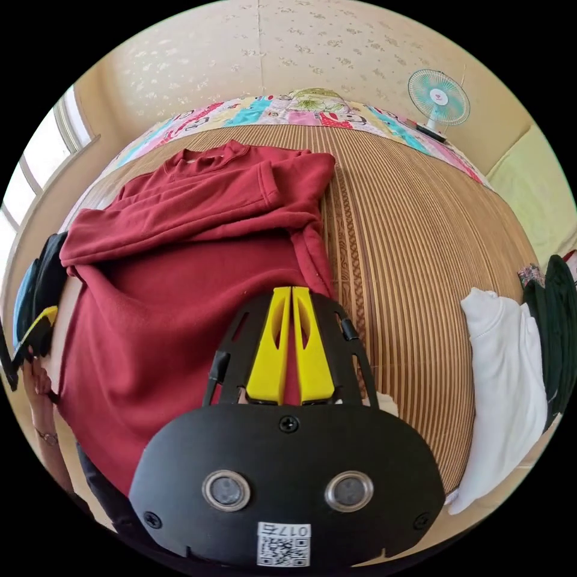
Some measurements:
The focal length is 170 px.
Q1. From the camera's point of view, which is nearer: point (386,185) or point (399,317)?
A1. point (399,317)

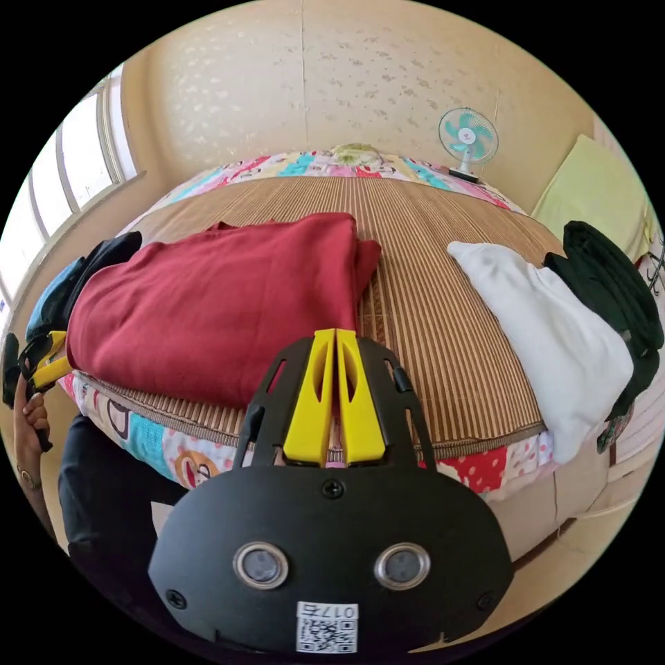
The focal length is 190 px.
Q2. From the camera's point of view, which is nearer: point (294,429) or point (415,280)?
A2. point (294,429)

